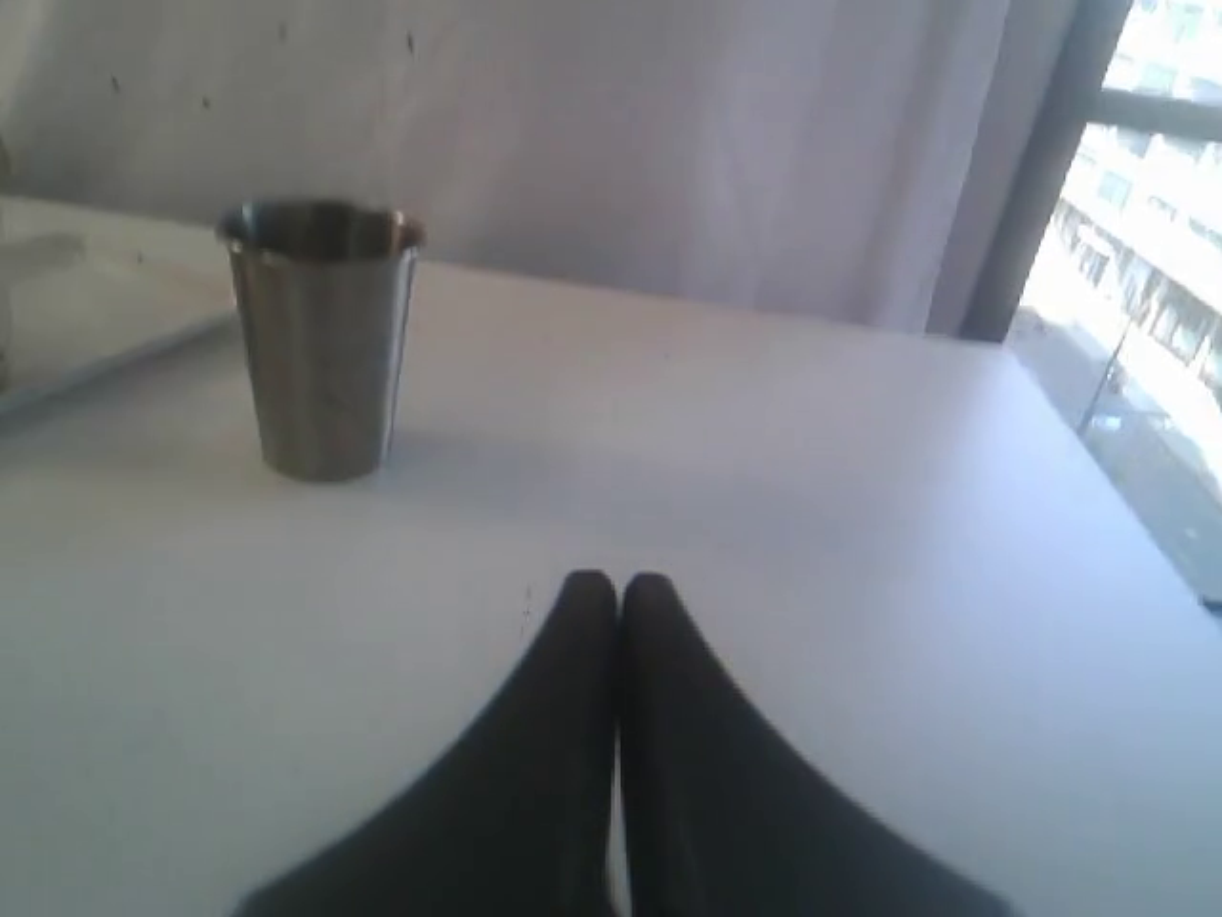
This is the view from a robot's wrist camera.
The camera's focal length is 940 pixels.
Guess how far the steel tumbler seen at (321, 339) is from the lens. 41 centimeters from the camera.
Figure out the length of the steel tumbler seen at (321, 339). I make the steel tumbler seen at (321, 339) about 14 centimeters.
